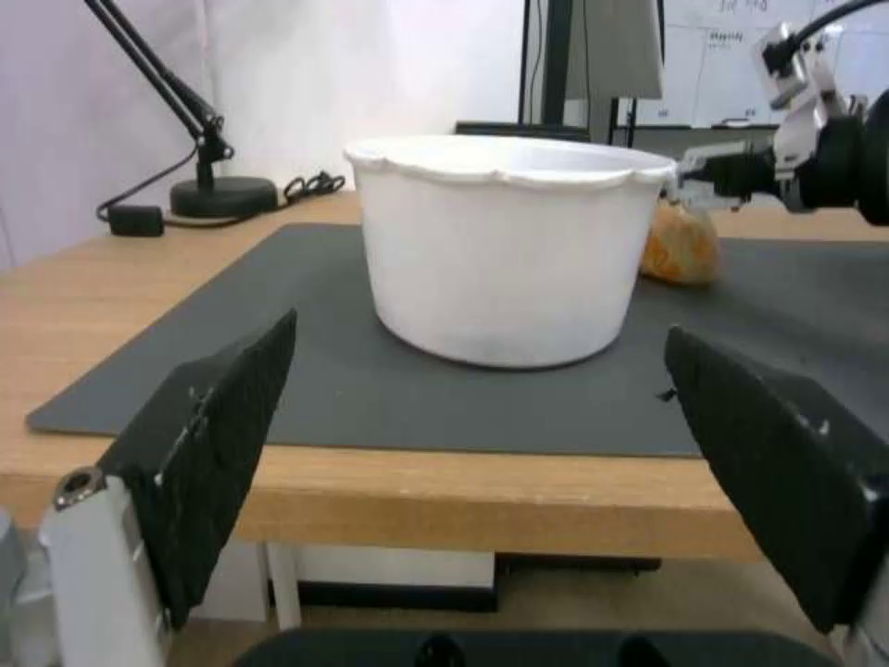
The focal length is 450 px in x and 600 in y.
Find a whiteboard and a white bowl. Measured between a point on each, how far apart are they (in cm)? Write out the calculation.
Whiteboard: pixel (711, 84), depth ≈ 264.1 cm
White bowl: pixel (505, 242), depth ≈ 25.5 cm
Gap across the image ≈ 188.7 cm
Depth gap = 264.1 − 25.5 = 238.6 cm
Straight-line distance = √(gap across the image² + depth gap²) = √(188.7² + 238.6²) = 304.2 cm
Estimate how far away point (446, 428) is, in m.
0.242
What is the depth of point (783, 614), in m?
1.196
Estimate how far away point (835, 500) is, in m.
0.073
